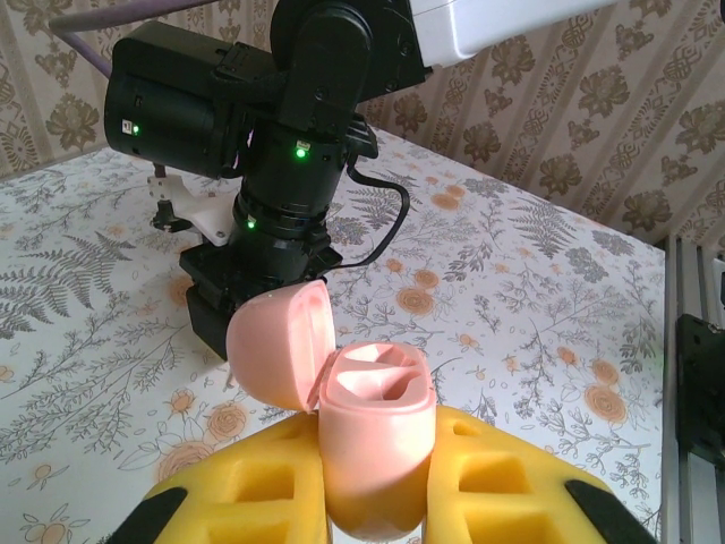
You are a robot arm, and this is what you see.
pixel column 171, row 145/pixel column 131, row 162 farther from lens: Pixel column 131, row 162
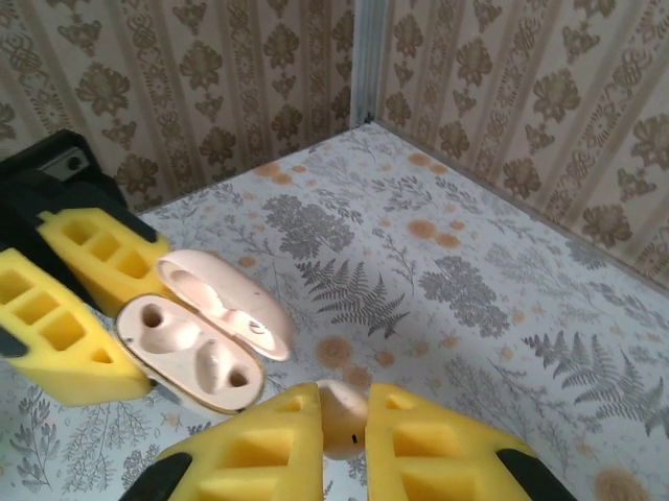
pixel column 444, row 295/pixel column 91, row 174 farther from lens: Pixel column 444, row 295
